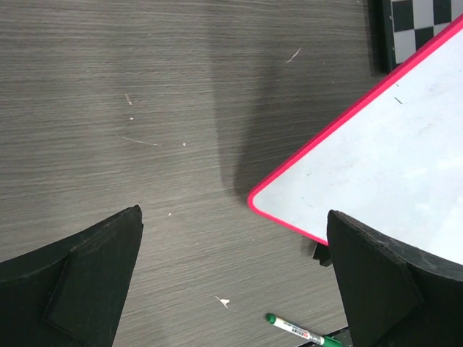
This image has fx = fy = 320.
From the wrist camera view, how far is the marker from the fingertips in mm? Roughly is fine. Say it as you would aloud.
Three hundred forty-two millimetres

